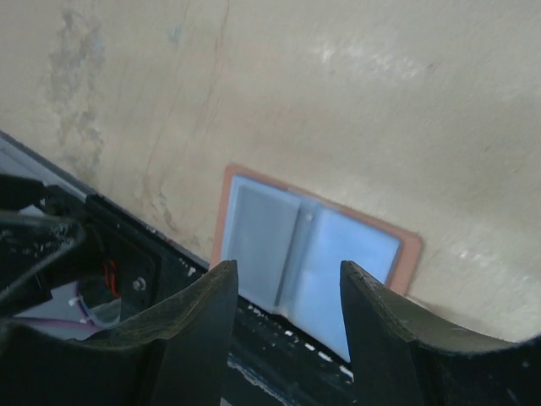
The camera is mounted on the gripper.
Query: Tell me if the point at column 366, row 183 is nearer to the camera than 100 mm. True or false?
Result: false
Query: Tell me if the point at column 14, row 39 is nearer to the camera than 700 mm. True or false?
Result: true
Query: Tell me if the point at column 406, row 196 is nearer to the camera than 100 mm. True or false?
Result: false
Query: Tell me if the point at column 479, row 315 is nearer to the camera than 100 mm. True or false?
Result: false
